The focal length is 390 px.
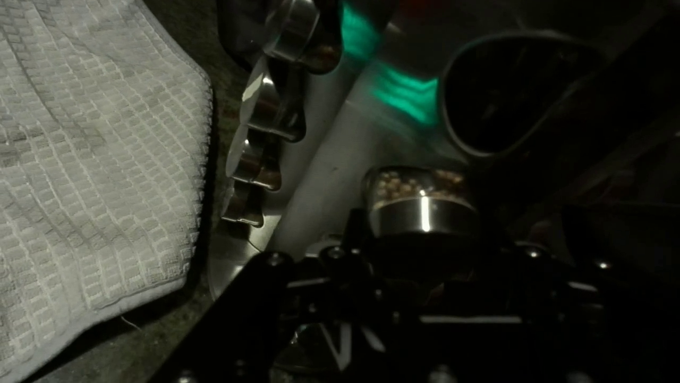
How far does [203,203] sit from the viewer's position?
14.82 inches

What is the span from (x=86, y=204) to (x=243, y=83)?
0.239m

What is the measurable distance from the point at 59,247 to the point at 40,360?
0.088m

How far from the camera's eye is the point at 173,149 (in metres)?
0.369

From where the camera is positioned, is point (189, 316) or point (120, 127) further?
point (120, 127)

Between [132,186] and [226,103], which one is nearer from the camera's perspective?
[132,186]

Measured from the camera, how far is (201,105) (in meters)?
0.406

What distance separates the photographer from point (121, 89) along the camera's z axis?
0.410m

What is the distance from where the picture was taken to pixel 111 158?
361 millimetres

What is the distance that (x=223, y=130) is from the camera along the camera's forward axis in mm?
437

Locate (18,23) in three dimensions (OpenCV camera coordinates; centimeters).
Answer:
(-33.6, -17.6, 40.4)

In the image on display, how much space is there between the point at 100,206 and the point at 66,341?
0.107 m

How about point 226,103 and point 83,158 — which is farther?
point 226,103

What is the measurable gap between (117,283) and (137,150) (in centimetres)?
14.1

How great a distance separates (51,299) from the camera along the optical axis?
28.9 cm

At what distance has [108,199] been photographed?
328 millimetres

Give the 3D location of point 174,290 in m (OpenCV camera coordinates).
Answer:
(-0.131, 0.075, 0.304)
